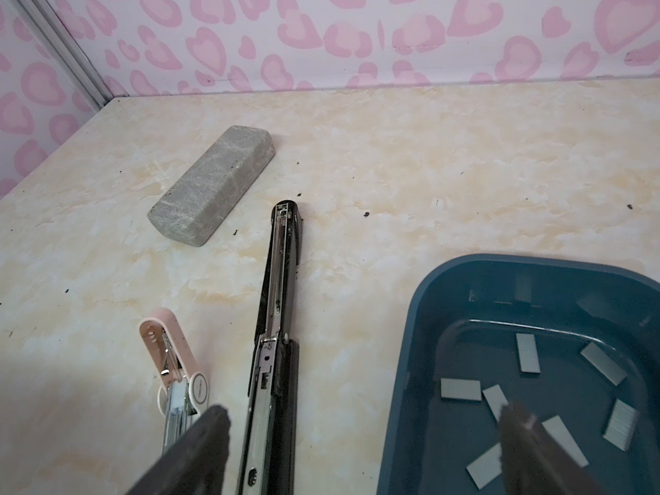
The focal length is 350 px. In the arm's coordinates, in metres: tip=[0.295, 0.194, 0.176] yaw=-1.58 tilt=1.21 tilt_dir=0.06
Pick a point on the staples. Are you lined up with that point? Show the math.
Staples: at (528, 353)
Going straight down, the gripper lands at: (404, 491)
Gap right in the picture ≈ 0.091 m
Gap up in the picture ≈ 0.077 m
Picture right, in the arm's axes = (cos(yaw), sin(yaw)) = (cos(-1.58), sin(-1.58)) = (-0.009, -1.000)
Picture up, in the arm's axes = (-sin(yaw), cos(yaw)) = (1.000, -0.009)
Move = gap right × picture right + gap up × picture up = 0.091 × (-0.009, -1.000) + 0.077 × (1.000, -0.009) = (0.076, -0.092) m
New position = tip + move = (0.295, 0.194) + (0.076, -0.092) = (0.371, 0.102) m
Length of the move = √(0.076² + (-0.092)²) = 0.119 m
Lined up (within 0.02 m)? 0.119 ≥ 0.02, so no
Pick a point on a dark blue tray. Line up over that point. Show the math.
Dark blue tray: at (409, 342)
Going straight down, the gripper lands at: (404, 491)
Gap right in the picture ≈ 0.011 m
Gap up in the picture ≈ 0.065 m
Picture right, in the arm's axes = (cos(yaw), sin(yaw)) = (cos(-1.58), sin(-1.58)) = (-0.009, -1.000)
Picture up, in the arm's axes = (-sin(yaw), cos(yaw)) = (1.000, -0.009)
Move = gap right × picture right + gap up × picture up = 0.011 × (-0.009, -1.000) + 0.065 × (1.000, -0.009) = (0.065, -0.012) m
New position = tip + move = (0.295, 0.194) + (0.065, -0.012) = (0.360, 0.182) m
Length of the move = √(0.065² + (-0.012)²) = 0.066 m
Lined up before moving (within 0.02 m)? 0.066 ≥ 0.02, so no
